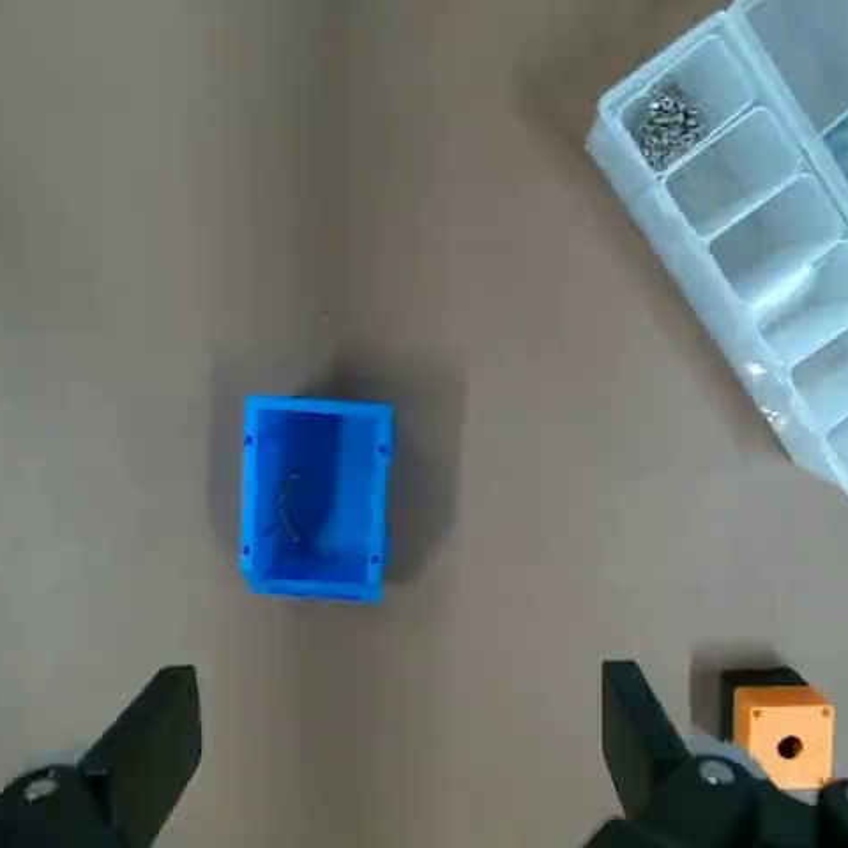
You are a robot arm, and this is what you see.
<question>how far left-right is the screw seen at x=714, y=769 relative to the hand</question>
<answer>right by 0.047 m</answer>
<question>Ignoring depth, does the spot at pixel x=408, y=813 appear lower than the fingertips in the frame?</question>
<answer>yes</answer>
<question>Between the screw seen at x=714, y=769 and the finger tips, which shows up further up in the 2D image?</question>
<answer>the finger tips</answer>
